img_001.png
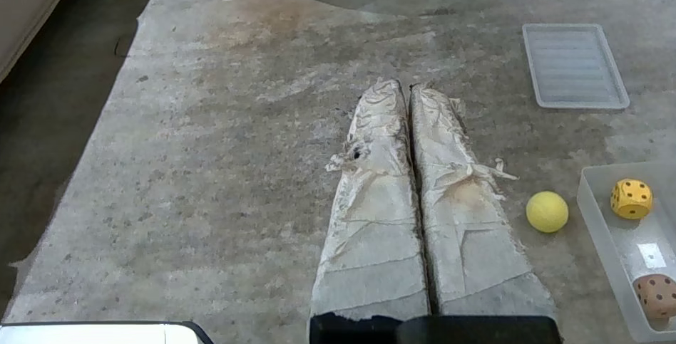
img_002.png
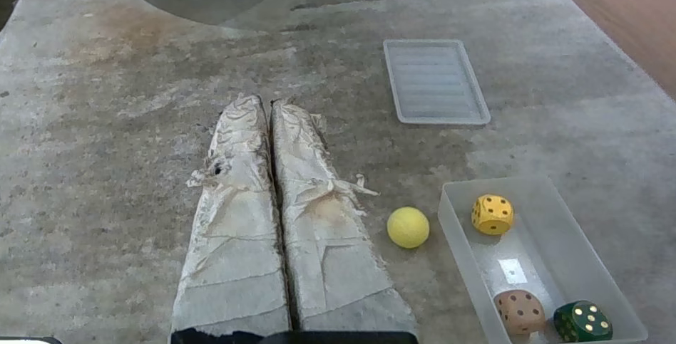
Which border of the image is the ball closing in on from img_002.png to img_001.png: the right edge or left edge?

right edge

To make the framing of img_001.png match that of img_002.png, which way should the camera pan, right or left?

right

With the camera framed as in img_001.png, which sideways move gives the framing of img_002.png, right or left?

right

